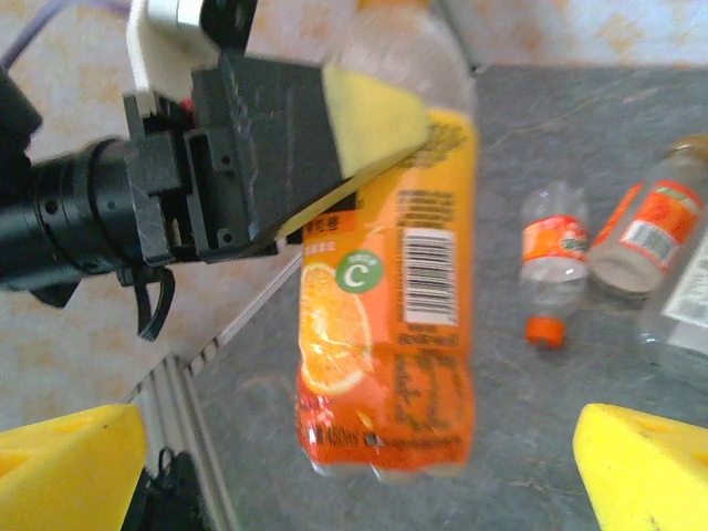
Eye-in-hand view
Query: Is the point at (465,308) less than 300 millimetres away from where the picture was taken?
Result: yes
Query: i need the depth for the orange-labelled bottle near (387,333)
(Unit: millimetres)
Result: about 145 millimetres
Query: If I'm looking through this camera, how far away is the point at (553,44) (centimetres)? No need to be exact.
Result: about 61 centimetres
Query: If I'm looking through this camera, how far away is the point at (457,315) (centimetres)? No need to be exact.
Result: about 15 centimetres
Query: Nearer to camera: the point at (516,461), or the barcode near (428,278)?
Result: the barcode near (428,278)
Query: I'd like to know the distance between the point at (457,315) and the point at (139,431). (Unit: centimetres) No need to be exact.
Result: about 10 centimetres
